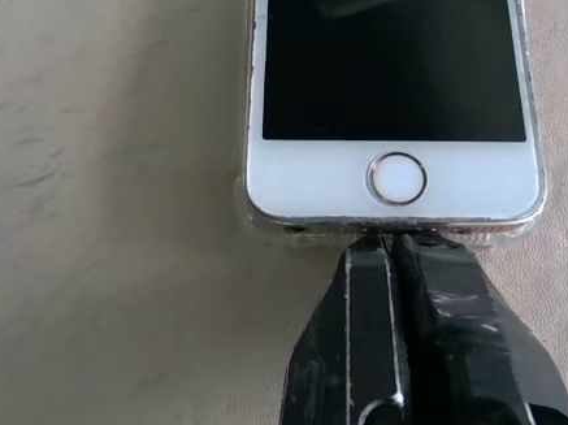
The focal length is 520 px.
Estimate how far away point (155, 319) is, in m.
0.102
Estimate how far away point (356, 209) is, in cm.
9.6
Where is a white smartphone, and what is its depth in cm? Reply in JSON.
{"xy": [393, 116], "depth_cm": 10.1}
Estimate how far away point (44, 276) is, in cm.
10.3
